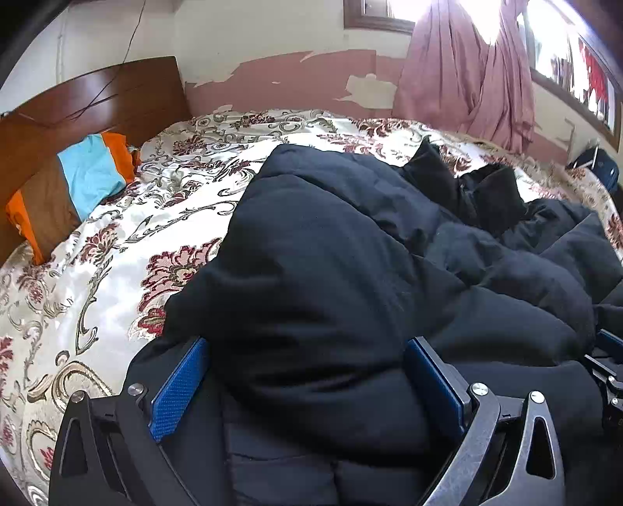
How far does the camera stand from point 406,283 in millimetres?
113

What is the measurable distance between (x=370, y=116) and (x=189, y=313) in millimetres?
1103

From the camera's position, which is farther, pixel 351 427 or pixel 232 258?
pixel 232 258

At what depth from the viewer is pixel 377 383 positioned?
0.082 m

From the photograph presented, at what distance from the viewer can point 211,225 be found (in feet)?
0.643

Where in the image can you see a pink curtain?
[467, 78]

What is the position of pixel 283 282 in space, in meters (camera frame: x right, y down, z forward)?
(-0.009, 0.004, 0.090)

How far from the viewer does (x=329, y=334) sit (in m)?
0.085

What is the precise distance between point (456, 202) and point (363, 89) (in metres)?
0.888

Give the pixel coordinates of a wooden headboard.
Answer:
(97, 101)

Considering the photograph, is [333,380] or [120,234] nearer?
[333,380]

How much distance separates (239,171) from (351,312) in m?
0.276

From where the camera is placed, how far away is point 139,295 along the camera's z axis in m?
0.136

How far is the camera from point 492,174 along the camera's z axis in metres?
0.251

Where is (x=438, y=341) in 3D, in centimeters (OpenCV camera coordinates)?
(6.2, 3.3, 9.9)

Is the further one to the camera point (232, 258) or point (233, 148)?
point (233, 148)

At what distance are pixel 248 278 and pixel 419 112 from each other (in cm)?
107.1

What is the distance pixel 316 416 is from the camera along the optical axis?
7.4cm

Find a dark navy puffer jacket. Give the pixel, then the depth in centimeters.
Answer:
(351, 253), 10.3 centimeters

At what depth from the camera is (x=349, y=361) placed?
82 millimetres

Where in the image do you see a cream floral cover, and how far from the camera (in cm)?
[117, 234], 33.8 cm
